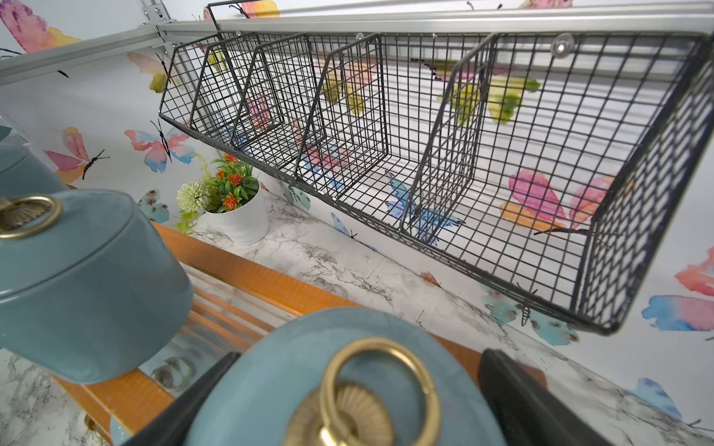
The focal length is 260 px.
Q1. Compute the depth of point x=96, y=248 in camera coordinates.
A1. about 4.6 inches

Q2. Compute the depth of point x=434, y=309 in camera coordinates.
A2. about 18.4 inches

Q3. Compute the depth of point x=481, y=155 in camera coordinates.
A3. about 11.7 inches

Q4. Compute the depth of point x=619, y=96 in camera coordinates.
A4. about 7.7 inches

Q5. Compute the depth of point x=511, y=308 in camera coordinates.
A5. about 16.3 inches

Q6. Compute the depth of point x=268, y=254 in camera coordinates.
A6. about 23.6 inches

